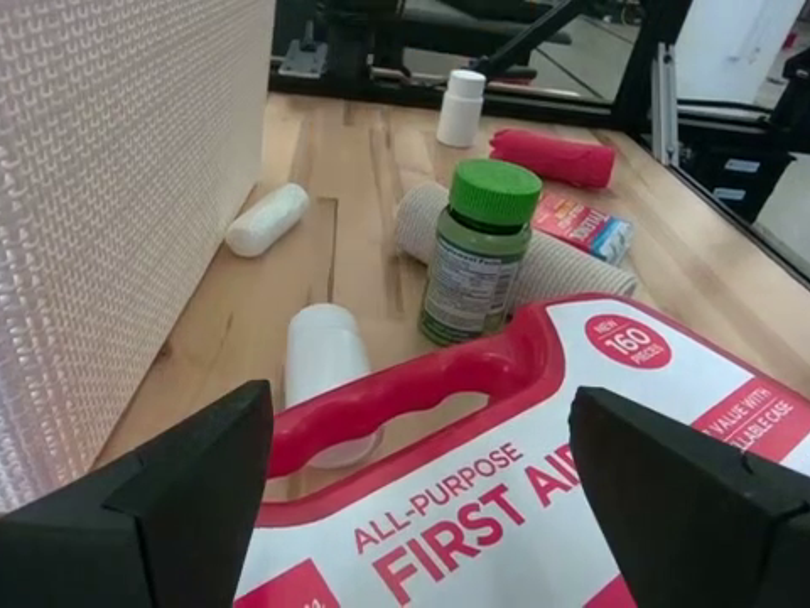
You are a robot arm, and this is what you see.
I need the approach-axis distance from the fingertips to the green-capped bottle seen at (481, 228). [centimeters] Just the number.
22.0
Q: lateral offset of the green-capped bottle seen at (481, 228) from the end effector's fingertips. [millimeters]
53 right
